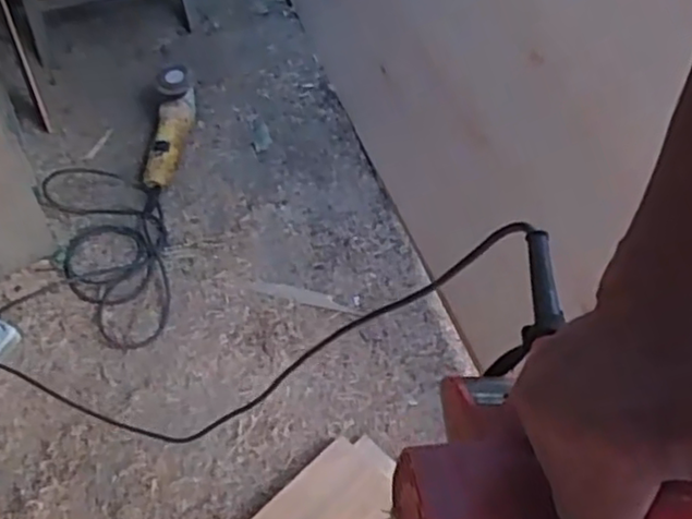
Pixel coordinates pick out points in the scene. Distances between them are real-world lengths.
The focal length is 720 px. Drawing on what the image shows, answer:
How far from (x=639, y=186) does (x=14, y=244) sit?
3.798 feet

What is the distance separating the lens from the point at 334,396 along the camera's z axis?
128.0 cm

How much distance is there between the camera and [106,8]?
1.976 metres

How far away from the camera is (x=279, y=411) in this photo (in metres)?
1.254

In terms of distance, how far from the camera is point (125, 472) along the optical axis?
1205mm

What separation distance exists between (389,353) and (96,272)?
1.971 ft

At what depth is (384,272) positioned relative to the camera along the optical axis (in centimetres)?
143.7

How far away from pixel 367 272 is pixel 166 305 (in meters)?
0.404

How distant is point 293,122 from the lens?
1.682 metres

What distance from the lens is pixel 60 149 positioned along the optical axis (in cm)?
165.1

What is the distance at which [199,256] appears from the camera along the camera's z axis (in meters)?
1.457

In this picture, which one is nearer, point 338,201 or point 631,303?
point 631,303

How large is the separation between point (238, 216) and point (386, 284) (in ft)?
1.172

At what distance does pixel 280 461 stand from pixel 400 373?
0.891ft

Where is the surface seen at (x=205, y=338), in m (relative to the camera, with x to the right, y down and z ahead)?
(-0.266, 0.149, 1.348)

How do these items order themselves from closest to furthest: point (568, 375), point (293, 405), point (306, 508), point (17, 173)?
point (568, 375), point (306, 508), point (293, 405), point (17, 173)

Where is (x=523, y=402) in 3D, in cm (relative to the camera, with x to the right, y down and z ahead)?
(9.0, 7.3, 36.9)

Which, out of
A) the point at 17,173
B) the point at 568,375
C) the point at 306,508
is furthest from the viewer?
the point at 17,173

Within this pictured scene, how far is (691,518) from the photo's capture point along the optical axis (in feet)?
1.039

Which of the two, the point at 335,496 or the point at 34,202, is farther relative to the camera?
the point at 34,202

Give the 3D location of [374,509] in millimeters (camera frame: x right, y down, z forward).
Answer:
(45, 398, 1147)

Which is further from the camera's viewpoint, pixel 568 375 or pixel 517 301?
pixel 517 301

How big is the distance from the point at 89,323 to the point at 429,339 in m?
0.663
